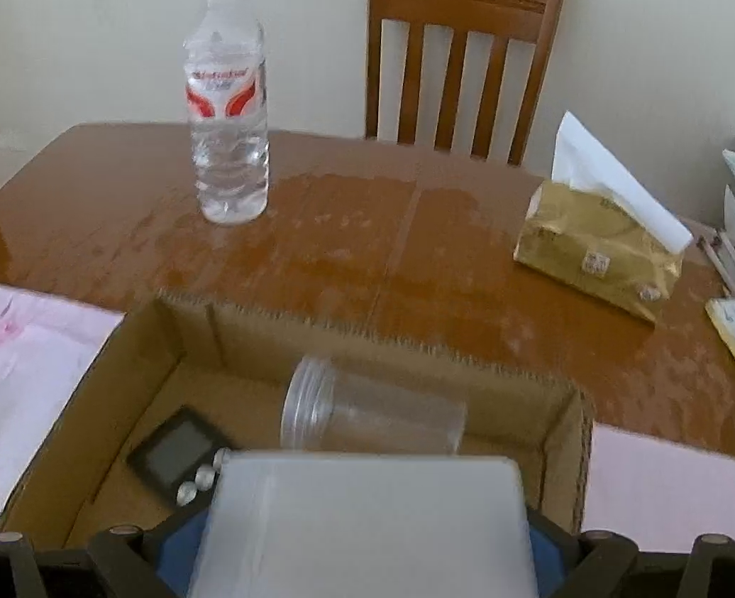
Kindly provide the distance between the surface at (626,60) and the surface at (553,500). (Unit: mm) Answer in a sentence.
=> The estimated distance from the surface at (553,500) to the surface at (626,60) is 1048 millimeters.
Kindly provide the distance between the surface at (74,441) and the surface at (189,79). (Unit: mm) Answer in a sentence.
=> The estimated distance from the surface at (189,79) to the surface at (74,441) is 268 millimeters.
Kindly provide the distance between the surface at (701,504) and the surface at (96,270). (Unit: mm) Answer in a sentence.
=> The estimated distance from the surface at (96,270) to the surface at (701,504) is 495 millimeters.
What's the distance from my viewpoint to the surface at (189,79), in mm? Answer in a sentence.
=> Measured from the camera, the surface at (189,79) is 359 millimeters away.
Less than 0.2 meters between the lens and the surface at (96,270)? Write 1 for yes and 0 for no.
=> 0
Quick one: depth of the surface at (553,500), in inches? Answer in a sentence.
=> The z-distance from the camera to the surface at (553,500) is 9.3 inches.
